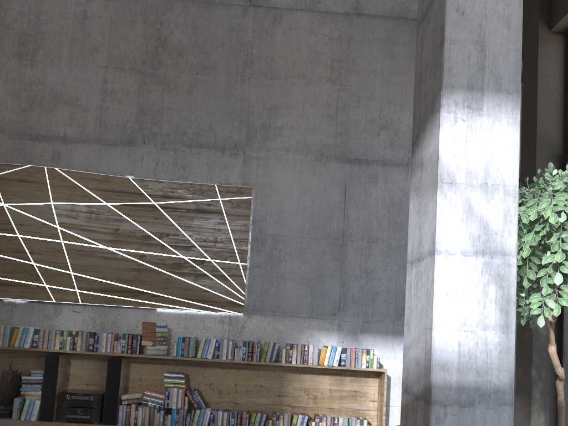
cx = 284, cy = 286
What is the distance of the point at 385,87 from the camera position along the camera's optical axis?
5994mm

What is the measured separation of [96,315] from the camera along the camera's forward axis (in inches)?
222

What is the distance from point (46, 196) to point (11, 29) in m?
2.24

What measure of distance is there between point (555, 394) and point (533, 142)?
242 cm

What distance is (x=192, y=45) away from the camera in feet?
19.5

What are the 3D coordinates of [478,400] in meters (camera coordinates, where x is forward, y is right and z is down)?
(2.32, 0.93, 0.55)

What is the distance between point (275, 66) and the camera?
19.6ft

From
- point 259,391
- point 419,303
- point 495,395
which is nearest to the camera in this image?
point 495,395

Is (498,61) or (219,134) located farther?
(219,134)

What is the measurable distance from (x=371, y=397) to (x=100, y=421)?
3.09m

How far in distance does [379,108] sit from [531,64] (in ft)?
5.61

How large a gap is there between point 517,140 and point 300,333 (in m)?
3.65

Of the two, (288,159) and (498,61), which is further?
(288,159)

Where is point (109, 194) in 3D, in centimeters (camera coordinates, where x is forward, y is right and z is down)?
(565, -203, -107)

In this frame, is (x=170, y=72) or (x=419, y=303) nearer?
(x=419, y=303)

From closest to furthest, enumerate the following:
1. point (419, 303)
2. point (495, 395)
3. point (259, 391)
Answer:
point (495, 395), point (419, 303), point (259, 391)

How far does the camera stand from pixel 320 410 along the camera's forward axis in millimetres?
5639

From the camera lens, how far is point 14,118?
19.0 feet

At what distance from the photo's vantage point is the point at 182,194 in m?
5.76

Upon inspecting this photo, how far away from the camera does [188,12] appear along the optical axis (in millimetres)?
5982

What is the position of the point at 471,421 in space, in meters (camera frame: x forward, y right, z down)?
(2.32, 0.89, 0.65)

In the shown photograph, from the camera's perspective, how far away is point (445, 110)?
7.99ft

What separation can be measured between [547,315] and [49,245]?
16.5ft
